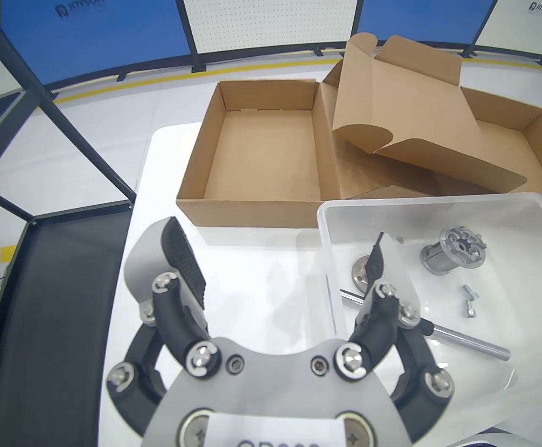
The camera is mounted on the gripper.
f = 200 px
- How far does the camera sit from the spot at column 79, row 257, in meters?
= 0.532
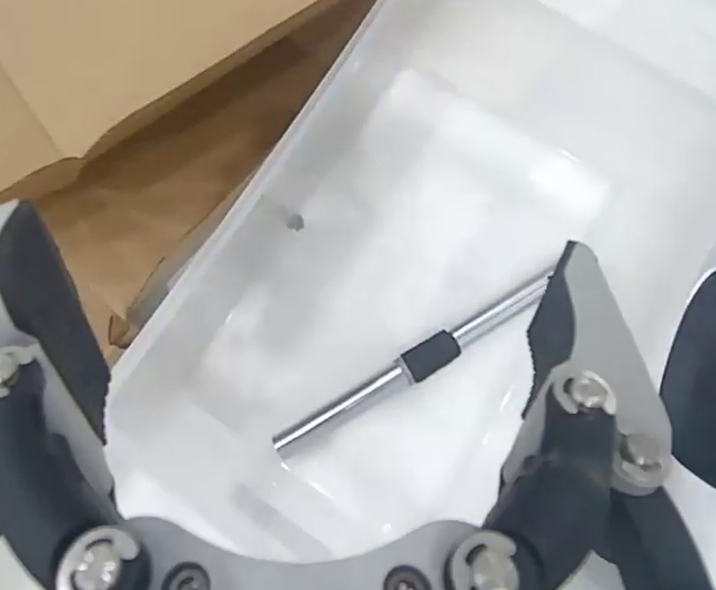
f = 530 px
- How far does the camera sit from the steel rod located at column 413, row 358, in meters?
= 0.329
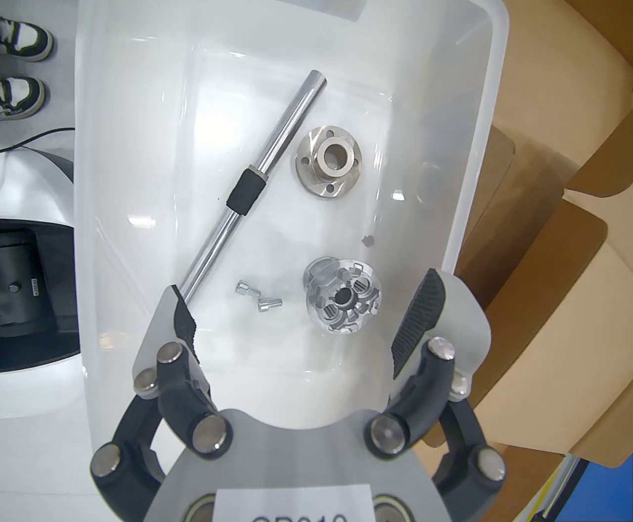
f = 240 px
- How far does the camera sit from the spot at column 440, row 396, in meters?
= 0.065
